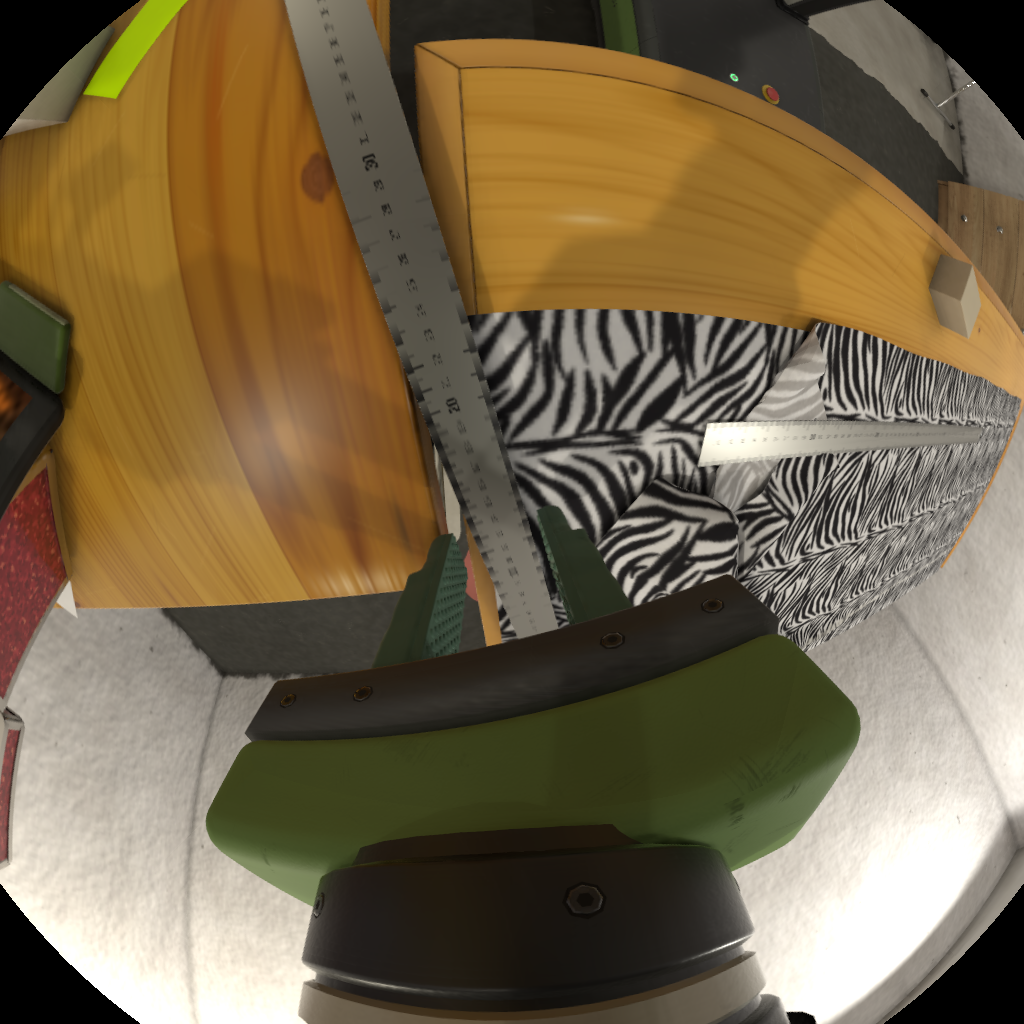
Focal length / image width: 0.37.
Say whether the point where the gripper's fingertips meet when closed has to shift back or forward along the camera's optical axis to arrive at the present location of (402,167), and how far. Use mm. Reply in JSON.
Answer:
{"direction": "back", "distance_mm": 98}

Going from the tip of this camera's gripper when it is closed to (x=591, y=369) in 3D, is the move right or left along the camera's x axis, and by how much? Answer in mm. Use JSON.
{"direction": "right", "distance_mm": 41}

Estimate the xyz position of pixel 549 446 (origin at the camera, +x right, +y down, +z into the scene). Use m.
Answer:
(0.018, -0.032, 0.182)

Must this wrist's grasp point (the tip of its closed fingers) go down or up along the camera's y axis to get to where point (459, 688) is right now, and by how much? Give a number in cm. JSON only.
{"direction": "down", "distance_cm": 1.7}

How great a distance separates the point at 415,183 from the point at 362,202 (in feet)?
0.06

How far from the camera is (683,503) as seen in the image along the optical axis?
19.6 centimetres

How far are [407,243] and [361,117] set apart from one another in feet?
0.18

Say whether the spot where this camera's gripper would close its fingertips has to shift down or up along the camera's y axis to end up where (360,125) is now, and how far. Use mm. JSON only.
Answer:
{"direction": "up", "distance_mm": 144}

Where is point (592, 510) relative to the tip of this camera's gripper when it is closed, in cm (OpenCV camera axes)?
(5.1, -1.6, 2.7)

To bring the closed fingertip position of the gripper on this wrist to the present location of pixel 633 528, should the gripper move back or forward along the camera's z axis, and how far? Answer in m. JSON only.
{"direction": "forward", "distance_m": 0.027}

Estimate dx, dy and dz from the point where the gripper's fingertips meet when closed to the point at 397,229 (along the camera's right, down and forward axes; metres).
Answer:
(-0.033, -0.111, -0.085)

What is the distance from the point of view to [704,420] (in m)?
0.18

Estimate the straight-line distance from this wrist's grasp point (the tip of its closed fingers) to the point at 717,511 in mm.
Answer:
121

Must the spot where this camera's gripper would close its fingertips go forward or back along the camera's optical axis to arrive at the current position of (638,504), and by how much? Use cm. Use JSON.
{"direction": "forward", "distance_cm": 2.0}

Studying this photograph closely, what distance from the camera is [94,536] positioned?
0.14 m

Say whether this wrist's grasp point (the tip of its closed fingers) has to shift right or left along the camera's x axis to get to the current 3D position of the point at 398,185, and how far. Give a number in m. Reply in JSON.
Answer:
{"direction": "left", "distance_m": 0.033}

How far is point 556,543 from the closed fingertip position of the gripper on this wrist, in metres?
0.05

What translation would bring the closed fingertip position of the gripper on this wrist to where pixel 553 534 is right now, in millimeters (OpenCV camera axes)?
(21, -6, -38)

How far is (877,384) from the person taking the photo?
7.12 inches

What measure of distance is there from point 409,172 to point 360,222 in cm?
2.4
